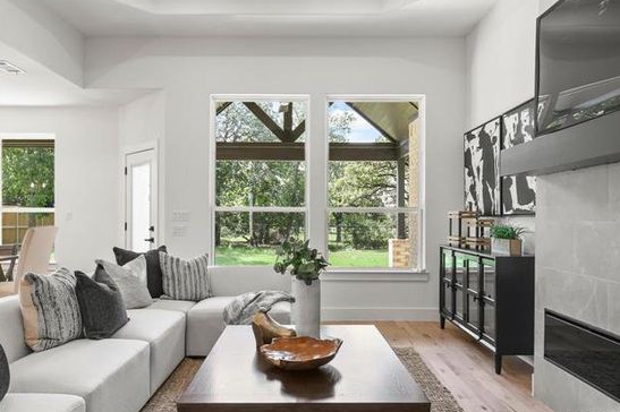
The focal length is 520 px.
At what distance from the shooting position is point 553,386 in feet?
10.3

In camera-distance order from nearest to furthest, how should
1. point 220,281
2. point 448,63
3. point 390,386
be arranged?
point 390,386 < point 220,281 < point 448,63

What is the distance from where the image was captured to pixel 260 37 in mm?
5840

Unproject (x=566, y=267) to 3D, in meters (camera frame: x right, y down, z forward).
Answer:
(1.50, 0.37, 3.08)

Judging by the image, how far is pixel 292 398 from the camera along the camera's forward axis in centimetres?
198

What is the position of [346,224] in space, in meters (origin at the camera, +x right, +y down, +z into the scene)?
(0.41, 0.22, 5.91)

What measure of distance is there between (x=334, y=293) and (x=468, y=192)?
1.80 metres

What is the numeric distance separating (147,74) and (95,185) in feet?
6.08

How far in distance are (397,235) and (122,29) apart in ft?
12.3

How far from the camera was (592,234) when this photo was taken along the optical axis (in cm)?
281

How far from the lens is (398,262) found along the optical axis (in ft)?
19.3

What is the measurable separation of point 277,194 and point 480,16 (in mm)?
2772

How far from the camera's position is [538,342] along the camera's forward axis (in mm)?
3376

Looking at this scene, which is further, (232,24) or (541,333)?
(232,24)

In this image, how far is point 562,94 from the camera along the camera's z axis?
3.04 metres

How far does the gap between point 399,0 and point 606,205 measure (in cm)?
315

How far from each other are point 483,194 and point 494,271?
4.58ft

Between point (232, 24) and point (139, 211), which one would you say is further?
point (139, 211)

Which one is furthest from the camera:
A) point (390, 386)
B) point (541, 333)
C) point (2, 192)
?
point (2, 192)

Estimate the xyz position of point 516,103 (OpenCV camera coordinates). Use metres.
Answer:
(1.71, -0.85, 4.43)

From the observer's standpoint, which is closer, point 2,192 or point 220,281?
point 220,281

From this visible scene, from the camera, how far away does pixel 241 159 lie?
5963 mm

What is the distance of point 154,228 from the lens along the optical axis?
6.20 metres
